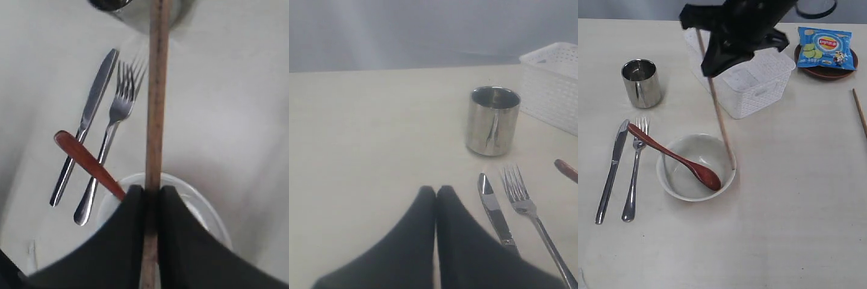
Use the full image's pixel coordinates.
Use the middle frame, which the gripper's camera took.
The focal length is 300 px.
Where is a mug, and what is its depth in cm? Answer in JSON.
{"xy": [491, 120], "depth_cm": 39.5}
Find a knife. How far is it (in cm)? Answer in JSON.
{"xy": [494, 211], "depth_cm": 34.2}
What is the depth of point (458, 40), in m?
0.837
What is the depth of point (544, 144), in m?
0.462
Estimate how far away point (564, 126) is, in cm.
48.9
